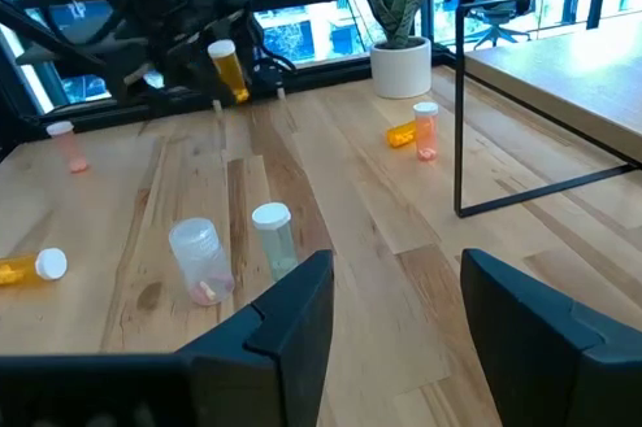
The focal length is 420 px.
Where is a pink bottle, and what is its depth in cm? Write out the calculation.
Position in the image: (60, 130)
Edges: (57, 122), (76, 171)
Apparent size = √((76 − 57)² + (171 − 122)²) = 53 px
True size ≈ 6.6 cm
Depth = focal length × true size ÷ apparent size = 420 × 6.6 ÷ 53 = 52.3 cm
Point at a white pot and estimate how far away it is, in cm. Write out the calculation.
Position in the image: (400, 65)
Edges: (372, 68), (430, 68)
Apparent size = 430 − 372 = 58 px
True size ≈ 9.1 cm
Depth = focal length × true size ÷ apparent size = 420 × 9.1 ÷ 58 = 65.9 cm
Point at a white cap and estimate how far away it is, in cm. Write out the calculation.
Position in the image: (270, 214)
Edges: (252, 216), (290, 216)
Apparent size = 290 − 252 = 38 px
True size ≈ 2.8 cm
Depth = focal length × true size ÷ apparent size = 420 × 2.8 ÷ 38 = 30.9 cm
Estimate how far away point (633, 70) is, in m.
0.249
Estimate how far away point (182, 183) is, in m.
0.492
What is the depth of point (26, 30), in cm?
58.6
